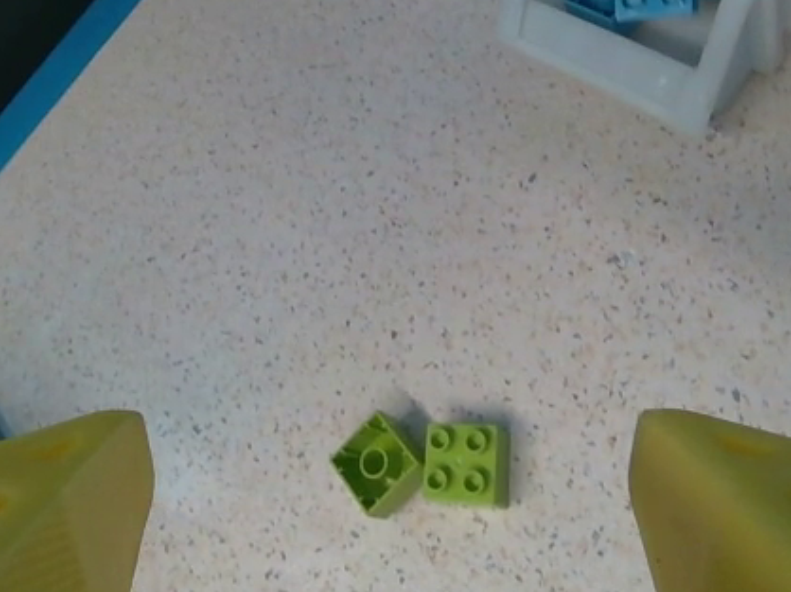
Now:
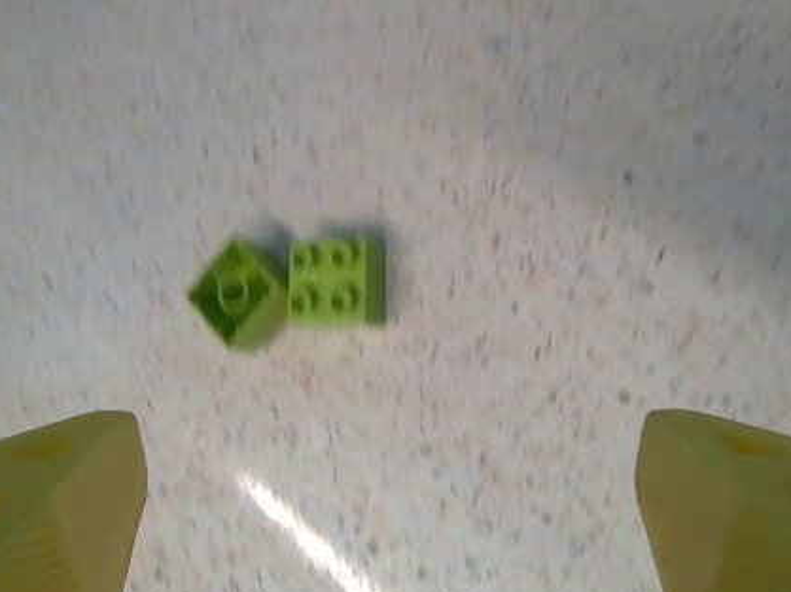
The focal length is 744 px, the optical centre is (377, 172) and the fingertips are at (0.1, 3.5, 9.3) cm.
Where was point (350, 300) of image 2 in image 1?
[482, 483]
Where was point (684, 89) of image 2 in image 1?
[788, 320]
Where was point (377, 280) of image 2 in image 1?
[504, 466]
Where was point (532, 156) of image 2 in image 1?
[648, 364]
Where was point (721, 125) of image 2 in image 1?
out of view
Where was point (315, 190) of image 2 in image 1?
[447, 373]
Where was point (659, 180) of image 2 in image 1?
[765, 401]
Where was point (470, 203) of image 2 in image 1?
[589, 402]
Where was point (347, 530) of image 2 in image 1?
out of view
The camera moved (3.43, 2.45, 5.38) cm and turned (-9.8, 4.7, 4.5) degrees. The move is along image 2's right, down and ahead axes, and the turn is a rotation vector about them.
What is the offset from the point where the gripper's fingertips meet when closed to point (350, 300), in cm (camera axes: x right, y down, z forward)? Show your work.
Match in image 1: (482, 483)
Lens distortion: small
With the camera's turn undone = (482, 483) rotated by (9.8, -4.7, -4.5) degrees = (434, 334)
Disparity in x = 434 - 350 = 84 px
Pixels from centre = 434 - 377 = 57 px
Depth = (focal length * move right - pixels from centre * move ahead) / disparity = (744 * 3.43 - 57 * 5.38) / 84 = (2551.92 - 306.66) / 84 = 2245.26 / 84 = 26.7 cm
Right of the camera = (x - centre x) * depth / focal length = (350 - 377) * 26.7 / 744 = -1.0 cm
Down from the camera = (y - centre y) * depth / focal length = (300 - 172) * 26.7 / 744 = 4.6 cm
From the fingertips = (right, down, depth) - fingertips = (-1.0, 4.6, 26.7) - (0.1, 3.5, 9.3) = (-1.1, 1.1, 17.4) cm
Is that point where the fingertips would close? no
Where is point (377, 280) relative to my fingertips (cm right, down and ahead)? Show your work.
Match in image 1: (504, 466)
Lens distortion: small
With the camera's turn undone = (504, 466) rotated by (9.8, -4.7, -4.5) degrees = (454, 317)
Disparity in x = 454 - 377 = 77 px
Pixels from centre = 454 - 377 = 77 px
Depth = (focal length * move right - pixels from centre * move ahead) / disparity = (744 * 3.43 - 77 * 5.38) / 77 = (2551.92 - 414.26) / 77 = 2137.66 / 77 = 27.8 cm
Right of the camera = (x - centre x) * depth / focal length = (377 - 377) * 27.8 / 744 = 0.0 cm
Down from the camera = (y - centre y) * depth / focal length = (280 - 172) * 27.8 / 744 = 4.0 cm
From the fingertips = (right, down, depth) - fingertips = (0.0, 4.0, 27.8) - (0.1, 3.5, 9.3) = (-0.1, 0.5, 18.5) cm
Is that point where the fingertips would close? no
